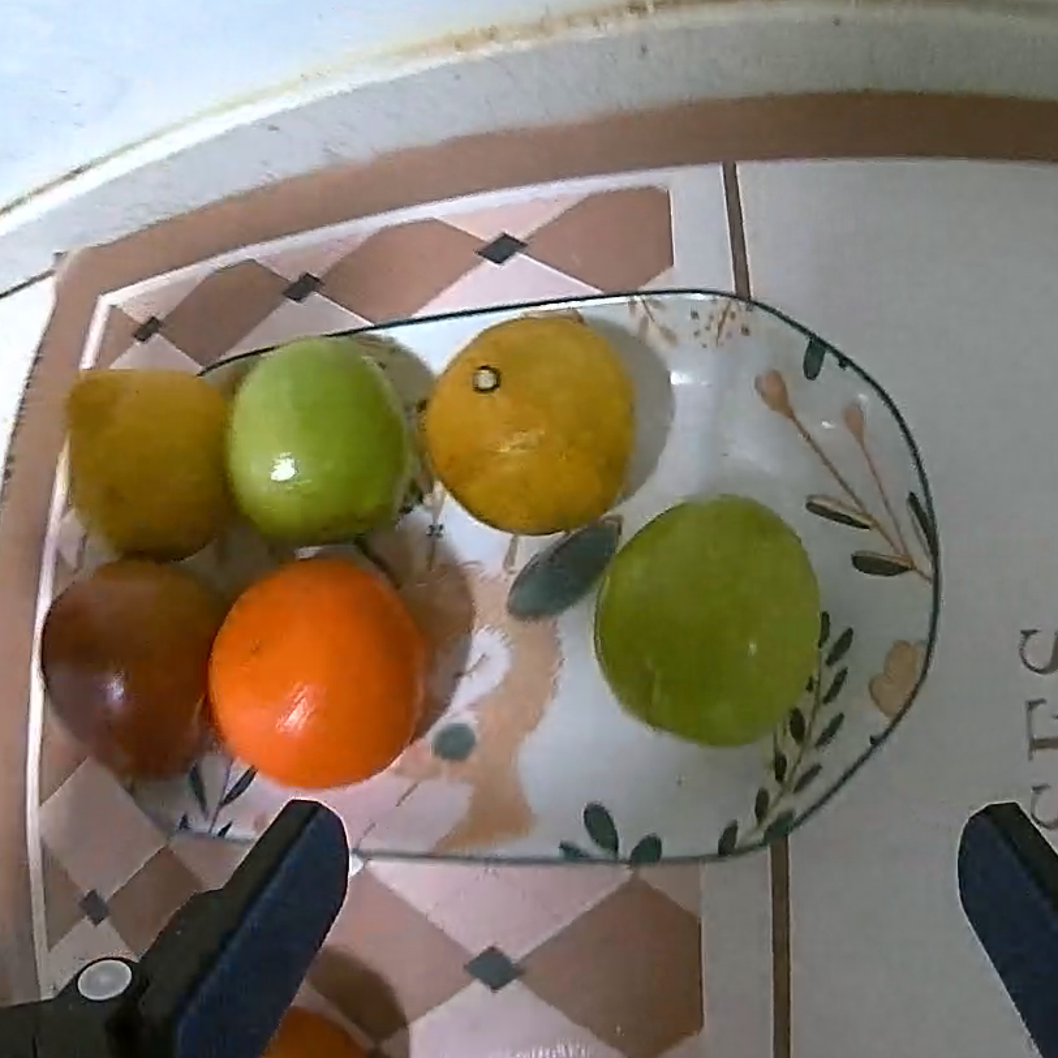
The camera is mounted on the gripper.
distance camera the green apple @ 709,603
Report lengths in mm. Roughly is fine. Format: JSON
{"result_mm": 174}

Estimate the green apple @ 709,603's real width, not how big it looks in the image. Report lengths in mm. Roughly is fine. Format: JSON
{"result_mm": 50}

